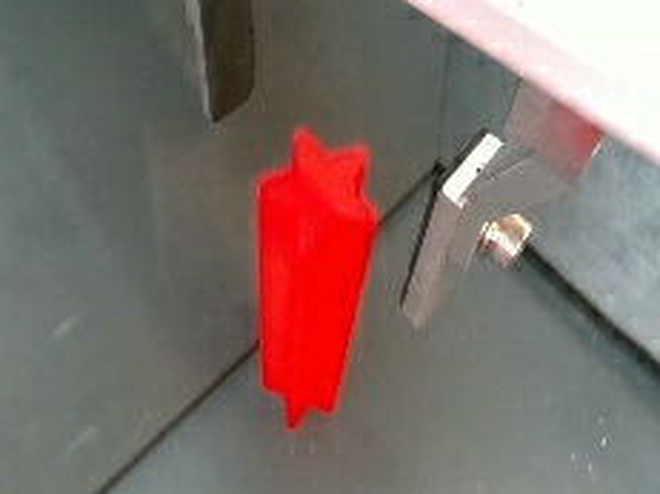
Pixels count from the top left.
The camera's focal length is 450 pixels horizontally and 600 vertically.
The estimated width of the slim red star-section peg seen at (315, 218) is 3 cm.
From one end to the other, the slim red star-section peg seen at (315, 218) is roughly 10 cm.
